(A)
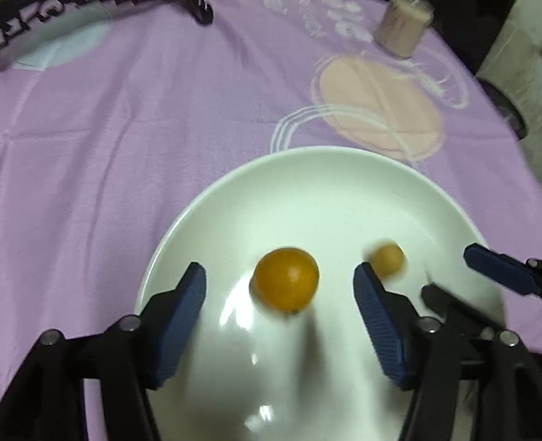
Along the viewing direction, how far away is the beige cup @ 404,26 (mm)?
295
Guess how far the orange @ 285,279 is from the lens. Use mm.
150
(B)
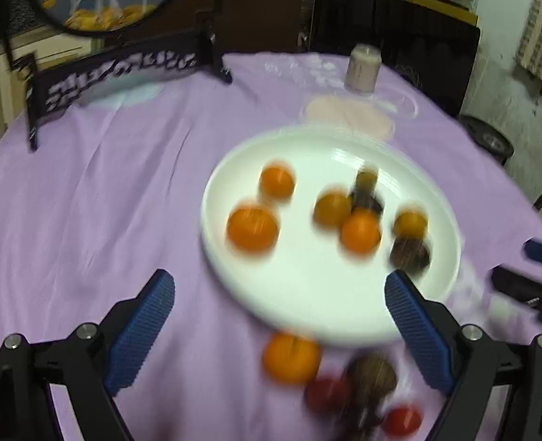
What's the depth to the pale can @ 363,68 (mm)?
491
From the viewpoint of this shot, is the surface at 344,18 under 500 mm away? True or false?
false
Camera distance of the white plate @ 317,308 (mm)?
229
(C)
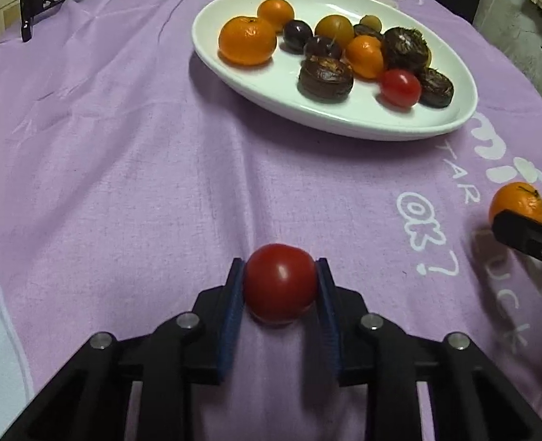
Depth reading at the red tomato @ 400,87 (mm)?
182
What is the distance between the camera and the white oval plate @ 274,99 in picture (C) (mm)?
149
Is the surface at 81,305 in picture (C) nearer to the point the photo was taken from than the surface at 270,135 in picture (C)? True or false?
true
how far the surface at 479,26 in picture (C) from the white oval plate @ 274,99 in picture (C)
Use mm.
1798
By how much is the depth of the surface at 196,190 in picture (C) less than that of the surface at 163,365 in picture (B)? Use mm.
33
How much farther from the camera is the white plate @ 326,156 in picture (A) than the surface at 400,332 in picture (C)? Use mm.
122
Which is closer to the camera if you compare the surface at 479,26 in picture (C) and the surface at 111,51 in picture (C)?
surface at 111,51 in picture (C)
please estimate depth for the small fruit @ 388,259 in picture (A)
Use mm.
180
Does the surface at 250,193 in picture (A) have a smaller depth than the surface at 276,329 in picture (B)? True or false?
true
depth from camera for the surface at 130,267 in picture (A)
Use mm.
169
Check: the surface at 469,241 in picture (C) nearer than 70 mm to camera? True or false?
false
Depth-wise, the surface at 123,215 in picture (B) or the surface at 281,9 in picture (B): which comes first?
surface at 123,215 in picture (B)
